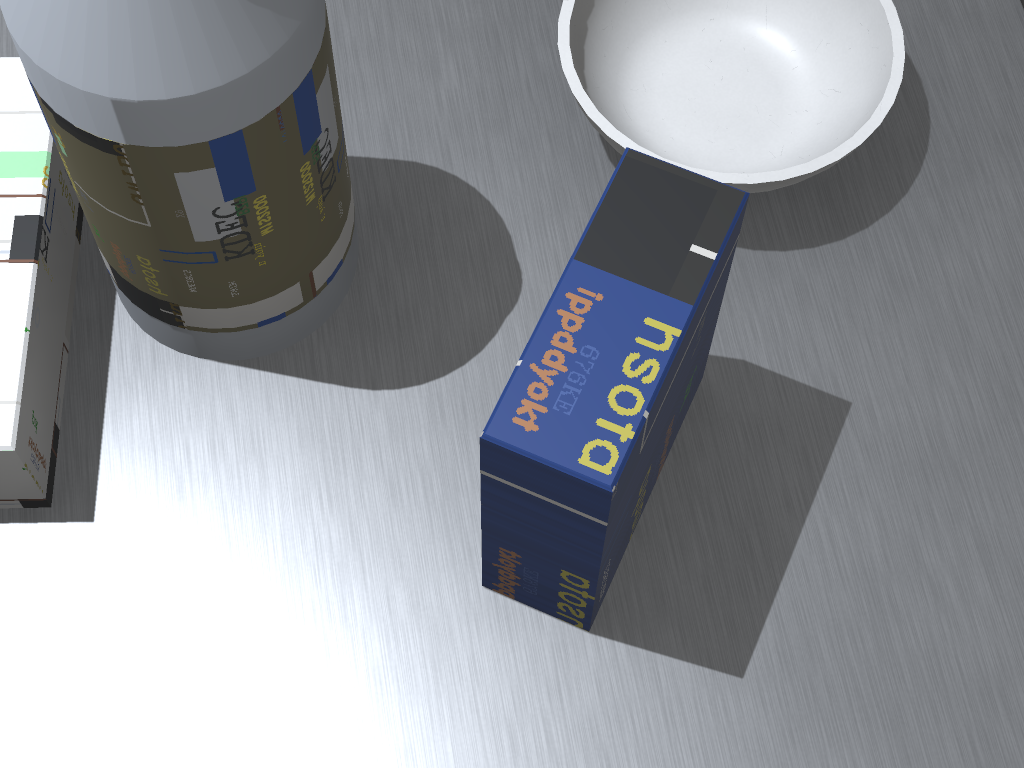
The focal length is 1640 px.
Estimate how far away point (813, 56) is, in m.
0.447
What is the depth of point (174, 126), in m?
0.323
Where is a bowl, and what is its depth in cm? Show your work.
Pixel: (734, 81)
Edge pixels: (574, 96), (895, 96)
Apparent size = 895 - 574 = 321 px
Actual size ≈ 8.1 cm
Distance from the camera = focal length × actual size / apparent size = 1640 × 8.1 / 321 = 41.4 cm
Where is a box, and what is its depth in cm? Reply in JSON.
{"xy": [604, 386], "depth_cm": 31.4}
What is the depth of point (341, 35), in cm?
45.8
